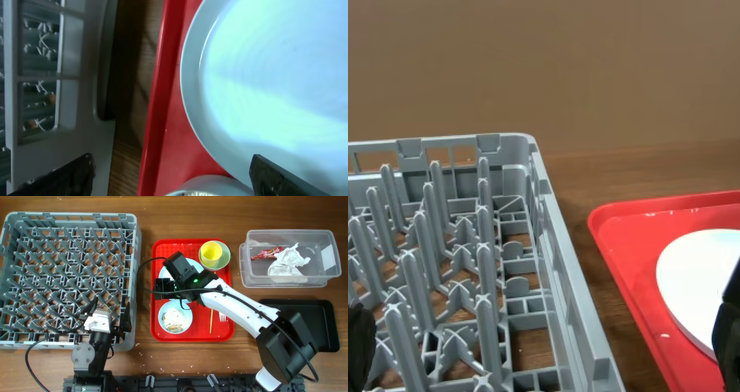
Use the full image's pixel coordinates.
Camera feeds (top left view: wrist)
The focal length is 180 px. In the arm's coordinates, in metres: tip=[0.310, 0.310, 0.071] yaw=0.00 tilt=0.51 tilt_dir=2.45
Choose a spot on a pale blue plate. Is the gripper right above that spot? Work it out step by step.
Pale blue plate: pixel (272, 76)
Going straight down, the gripper lands at: (201, 130)
Error right in the picture ≈ 0.053 m
Error up in the picture ≈ 0.047 m
Picture right, in the arm's axes = (cos(yaw), sin(yaw)) = (cos(0.00), sin(0.00)) = (1.000, 0.000)
Picture up, in the arm's axes = (-sin(yaw), cos(yaw)) = (0.000, 1.000)
Move = error right × picture right + error up × picture up = 0.053 × (1.000, 0.000) + 0.047 × (0.000, 1.000) = (0.053, 0.047) m
Target = tip + move = (0.310, 0.310) + (0.053, 0.047) = (0.363, 0.357) m
Length of the move = √(0.053² + 0.047²) = 0.071 m
Lined up (within 0.02 m)? 0.071 ≥ 0.02, so no
